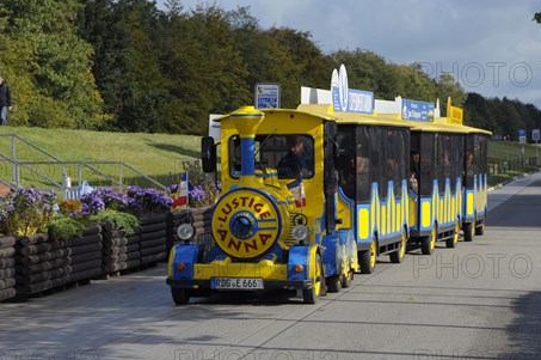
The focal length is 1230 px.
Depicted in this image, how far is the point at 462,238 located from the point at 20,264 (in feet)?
61.3

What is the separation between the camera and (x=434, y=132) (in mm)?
29244

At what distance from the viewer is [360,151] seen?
22473mm

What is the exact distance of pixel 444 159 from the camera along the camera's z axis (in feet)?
99.5

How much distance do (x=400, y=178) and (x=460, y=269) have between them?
2494 mm

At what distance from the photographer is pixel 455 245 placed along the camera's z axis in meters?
31.4

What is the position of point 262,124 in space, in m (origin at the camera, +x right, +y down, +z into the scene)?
(-0.14, -0.90, 20.12)

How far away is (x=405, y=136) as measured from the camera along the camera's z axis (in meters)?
26.3

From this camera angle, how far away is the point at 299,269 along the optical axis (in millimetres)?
18006

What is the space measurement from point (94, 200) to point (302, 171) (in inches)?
215

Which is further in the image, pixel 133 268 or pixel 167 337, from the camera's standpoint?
pixel 133 268

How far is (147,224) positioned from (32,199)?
479cm

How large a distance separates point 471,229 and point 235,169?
570 inches

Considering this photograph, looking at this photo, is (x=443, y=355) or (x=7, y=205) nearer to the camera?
(x=443, y=355)

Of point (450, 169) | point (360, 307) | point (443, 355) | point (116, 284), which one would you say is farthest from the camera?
point (450, 169)

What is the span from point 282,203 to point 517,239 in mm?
16250

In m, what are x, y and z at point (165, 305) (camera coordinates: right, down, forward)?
(-1.58, 1.88, 18.50)

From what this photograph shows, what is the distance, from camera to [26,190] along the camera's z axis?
20478 millimetres

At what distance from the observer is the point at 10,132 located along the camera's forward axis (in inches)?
1864

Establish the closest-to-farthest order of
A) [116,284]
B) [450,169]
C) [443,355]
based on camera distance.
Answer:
[443,355] < [116,284] < [450,169]

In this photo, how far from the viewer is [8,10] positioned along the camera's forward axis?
76171mm

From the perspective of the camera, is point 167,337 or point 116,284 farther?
point 116,284

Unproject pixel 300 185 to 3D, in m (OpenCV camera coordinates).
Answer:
(0.48, 0.10, 19.65)
